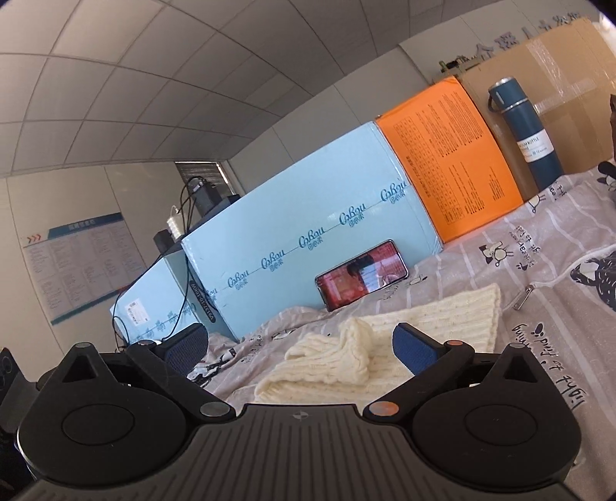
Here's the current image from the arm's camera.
1. Estimate the distance between the camera and the spot at (212, 201).
It's about 0.64m away.
2. Tell me how far into the scene the orange board at (451, 162) sits, measured from the camera.
Maybe 0.48m.
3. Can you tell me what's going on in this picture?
A cream knitted cloth and a phone lie on a printed sheet in front of blue, orange and brown boxes, with a dark gripper in the foreground.
4. i need the depth for the phone at (362, 279)
Maybe 0.50m.
5. closer to camera: the spot at (213, 118) or the spot at (260, 129)?
Pretty sure it's the spot at (213, 118).
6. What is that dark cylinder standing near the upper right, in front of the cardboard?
It looks like a dark blue bottle or flask with a white label.
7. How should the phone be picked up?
Gently by its edges, without pressing the screen.
